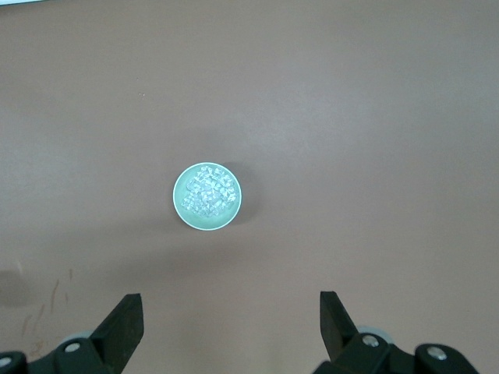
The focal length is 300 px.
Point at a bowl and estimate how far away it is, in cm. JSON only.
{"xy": [208, 196], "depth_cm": 61.6}
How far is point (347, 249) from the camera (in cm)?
65.6
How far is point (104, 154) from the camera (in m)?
0.634
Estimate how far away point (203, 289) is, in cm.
66.0
